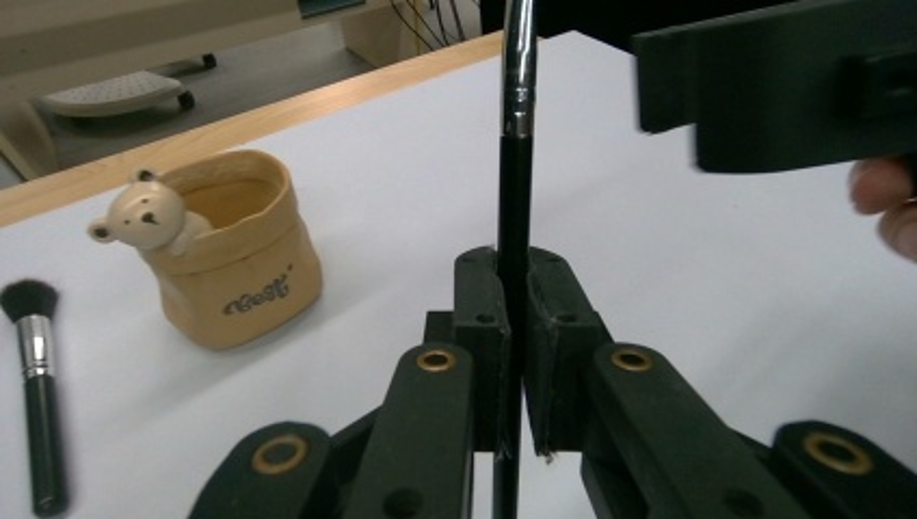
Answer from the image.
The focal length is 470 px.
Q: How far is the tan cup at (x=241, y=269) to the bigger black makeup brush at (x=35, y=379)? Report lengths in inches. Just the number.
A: 4.8
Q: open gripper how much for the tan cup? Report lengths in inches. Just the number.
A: 3.4
